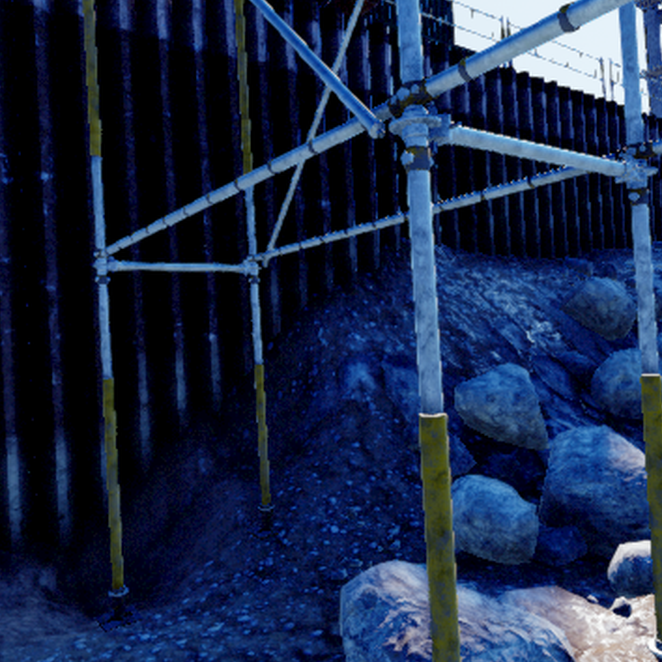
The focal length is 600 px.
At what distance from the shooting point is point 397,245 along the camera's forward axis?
1026 centimetres

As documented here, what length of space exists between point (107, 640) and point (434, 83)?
16.1 ft

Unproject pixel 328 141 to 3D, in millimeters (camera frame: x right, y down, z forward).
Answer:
(-8, -776, 2427)

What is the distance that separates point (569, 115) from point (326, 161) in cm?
708

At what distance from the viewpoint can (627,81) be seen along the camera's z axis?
2.90m

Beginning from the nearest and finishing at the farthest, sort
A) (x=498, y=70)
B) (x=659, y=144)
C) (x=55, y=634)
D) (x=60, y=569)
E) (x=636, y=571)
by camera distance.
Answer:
(x=659, y=144)
(x=636, y=571)
(x=55, y=634)
(x=60, y=569)
(x=498, y=70)

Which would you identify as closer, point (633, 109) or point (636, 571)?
point (633, 109)

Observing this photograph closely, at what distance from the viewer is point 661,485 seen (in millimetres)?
2871

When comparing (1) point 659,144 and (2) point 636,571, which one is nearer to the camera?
(1) point 659,144

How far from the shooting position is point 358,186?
998 cm

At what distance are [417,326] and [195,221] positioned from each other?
22.1 ft

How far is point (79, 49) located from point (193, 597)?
21.1 ft

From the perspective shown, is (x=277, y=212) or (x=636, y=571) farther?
(x=277, y=212)

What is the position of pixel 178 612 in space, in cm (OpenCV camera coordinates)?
(-133, 246, 531)

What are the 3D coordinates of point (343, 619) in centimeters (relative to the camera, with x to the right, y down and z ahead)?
(7, 158, 331)

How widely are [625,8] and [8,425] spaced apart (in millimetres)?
6916

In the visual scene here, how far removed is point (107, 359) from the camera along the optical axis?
5.28 m

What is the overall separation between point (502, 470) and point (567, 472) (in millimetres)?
1570

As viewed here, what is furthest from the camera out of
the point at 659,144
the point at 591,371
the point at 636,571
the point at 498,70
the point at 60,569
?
the point at 498,70

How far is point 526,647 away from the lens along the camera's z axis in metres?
3.14

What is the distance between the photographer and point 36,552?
6.90 meters

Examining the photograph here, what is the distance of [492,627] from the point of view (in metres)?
3.20

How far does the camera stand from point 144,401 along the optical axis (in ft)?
25.2
